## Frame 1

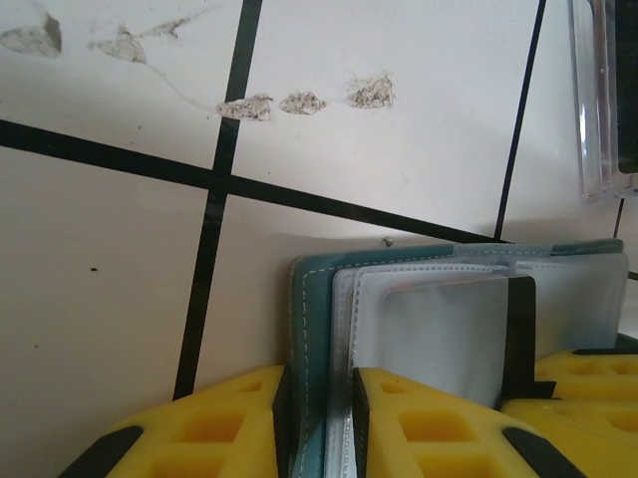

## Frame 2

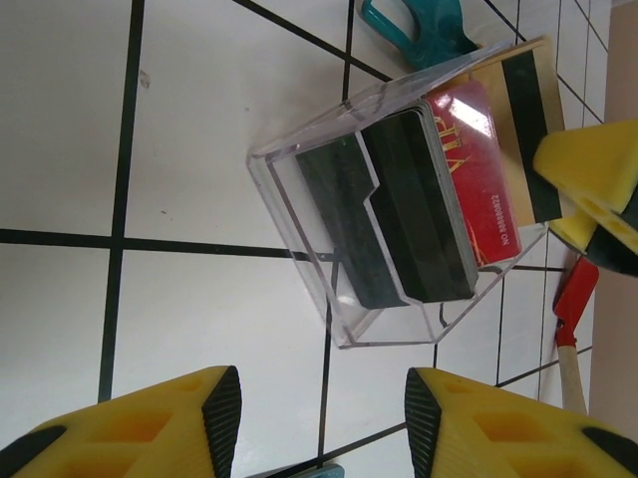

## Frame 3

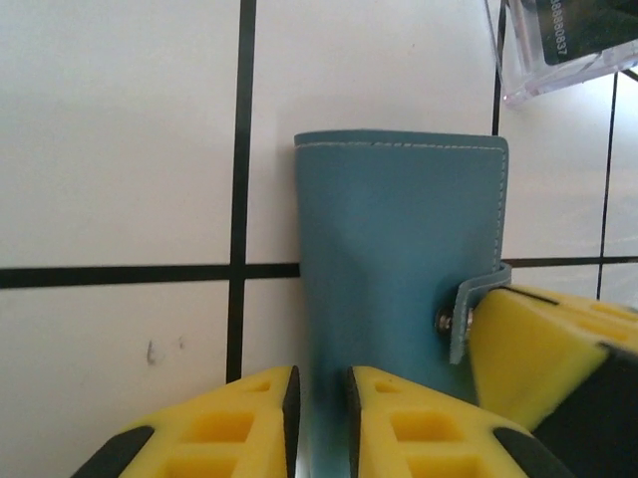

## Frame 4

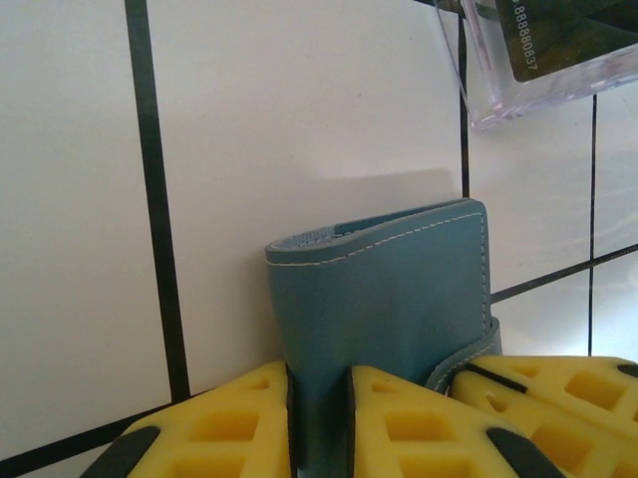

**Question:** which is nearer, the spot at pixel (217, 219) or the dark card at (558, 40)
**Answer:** spot at pixel (217, 219)

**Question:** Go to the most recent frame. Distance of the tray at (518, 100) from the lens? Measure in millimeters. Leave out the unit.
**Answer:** 130

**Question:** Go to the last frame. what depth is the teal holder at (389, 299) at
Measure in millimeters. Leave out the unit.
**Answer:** 91

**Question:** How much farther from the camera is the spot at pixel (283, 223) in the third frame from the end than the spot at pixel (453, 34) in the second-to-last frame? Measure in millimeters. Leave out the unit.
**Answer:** 43

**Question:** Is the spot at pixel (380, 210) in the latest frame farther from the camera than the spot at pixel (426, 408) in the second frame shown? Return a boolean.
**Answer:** True

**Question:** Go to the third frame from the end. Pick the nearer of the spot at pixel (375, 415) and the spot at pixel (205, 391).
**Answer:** spot at pixel (205, 391)

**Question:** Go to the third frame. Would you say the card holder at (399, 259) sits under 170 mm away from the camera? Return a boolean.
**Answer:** True

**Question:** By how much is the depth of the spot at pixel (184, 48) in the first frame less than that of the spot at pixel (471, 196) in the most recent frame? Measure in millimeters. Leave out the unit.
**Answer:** 64

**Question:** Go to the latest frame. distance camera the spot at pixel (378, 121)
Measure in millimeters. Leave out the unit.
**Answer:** 110

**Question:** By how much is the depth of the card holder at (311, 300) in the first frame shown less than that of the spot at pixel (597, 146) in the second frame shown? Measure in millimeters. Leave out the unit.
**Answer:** 60

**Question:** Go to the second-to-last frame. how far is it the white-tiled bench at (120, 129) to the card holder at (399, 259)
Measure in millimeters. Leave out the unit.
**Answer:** 68

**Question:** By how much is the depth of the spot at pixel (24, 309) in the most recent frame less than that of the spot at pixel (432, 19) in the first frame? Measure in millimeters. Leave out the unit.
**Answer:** 38

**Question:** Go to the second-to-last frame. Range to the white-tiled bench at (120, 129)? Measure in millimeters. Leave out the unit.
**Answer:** 79

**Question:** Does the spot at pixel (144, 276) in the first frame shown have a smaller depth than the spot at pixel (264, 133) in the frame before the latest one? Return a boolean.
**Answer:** True

